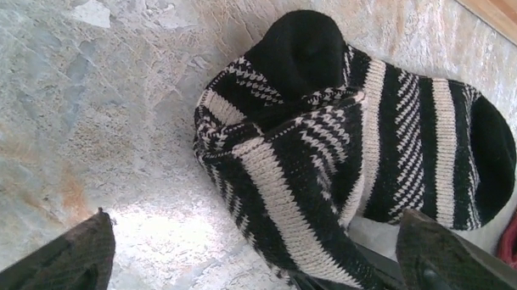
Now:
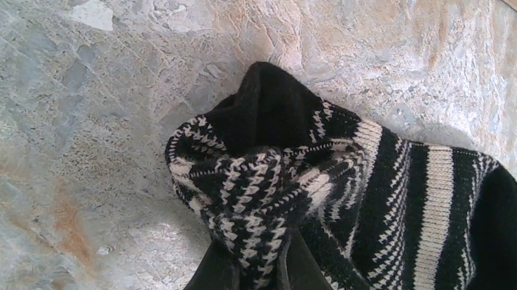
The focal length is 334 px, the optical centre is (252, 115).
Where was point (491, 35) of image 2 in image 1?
[442, 27]
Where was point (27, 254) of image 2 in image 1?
[39, 230]
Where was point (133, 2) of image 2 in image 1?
[128, 2]
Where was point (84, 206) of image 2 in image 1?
[88, 185]
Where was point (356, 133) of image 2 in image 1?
moved
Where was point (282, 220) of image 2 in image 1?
moved
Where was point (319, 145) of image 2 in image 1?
moved
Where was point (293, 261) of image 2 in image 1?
on the gripper
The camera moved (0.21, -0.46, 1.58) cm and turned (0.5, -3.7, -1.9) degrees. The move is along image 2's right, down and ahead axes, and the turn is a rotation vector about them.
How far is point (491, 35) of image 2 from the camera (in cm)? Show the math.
In image 1: (442, 27)
Lens distortion: small
With the camera's turn undone = (442, 27) rotated by (-0.5, 3.7, 1.9) degrees = (474, 34)
Disparity in x = 474 - 491 = -17 px
Pixels from centre = 474 - 252 = 222 px
Depth = (focal length * move right - pixels from centre * move ahead) / disparity = (334 * 0.21 - 222 * 1.58) / (-17) = (70.14 - 350.76) / (-17) = -280.62 / (-17) = 16.5 cm
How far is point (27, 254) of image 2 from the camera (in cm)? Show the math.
In image 1: (39, 230)
Lens distortion: small
With the camera's turn undone = (39, 230) rotated by (-0.5, 3.7, 1.9) degrees = (64, 222)
Disparity in x = 64 - 27 = 37 px
Pixels from centre = 64 - 252 = -188 px
Depth = (focal length * move right - pixels from centre * move ahead) / disparity = (334 * 0.21 - (-188) * 1.58) / 37 = (70.14 - (-297.04)) / 37 = 367.18 / 37 = 9.9 cm
